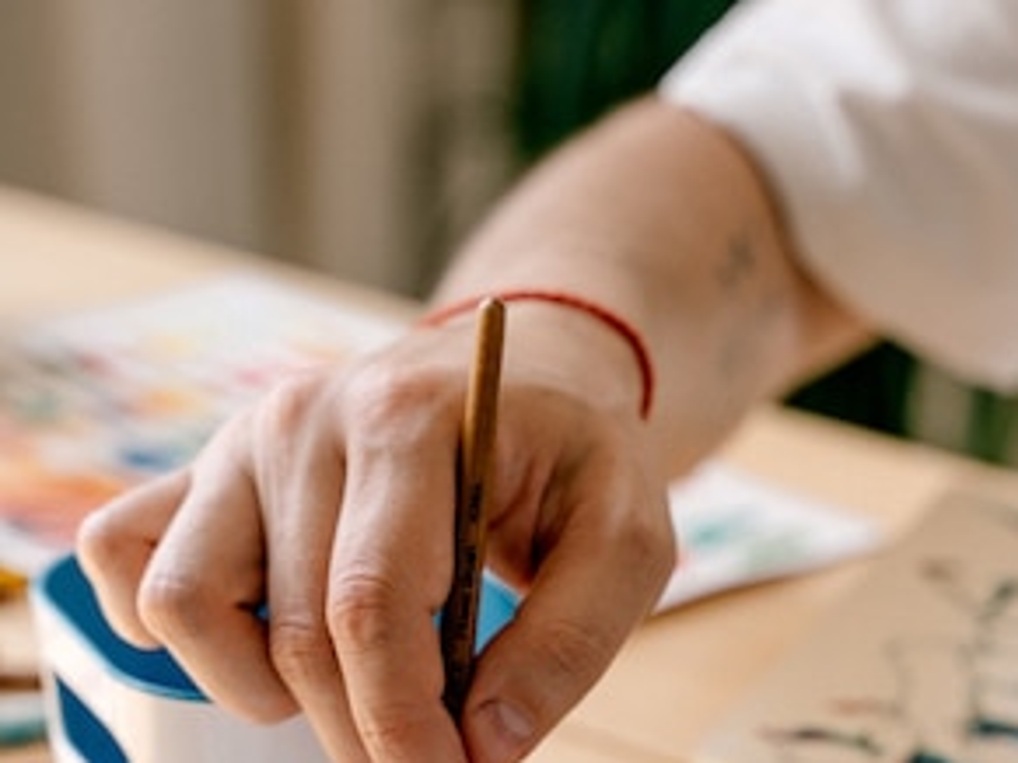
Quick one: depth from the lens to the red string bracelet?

920mm.

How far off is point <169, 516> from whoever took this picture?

812mm.

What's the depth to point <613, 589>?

799mm.

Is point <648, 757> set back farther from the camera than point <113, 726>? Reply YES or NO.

YES.

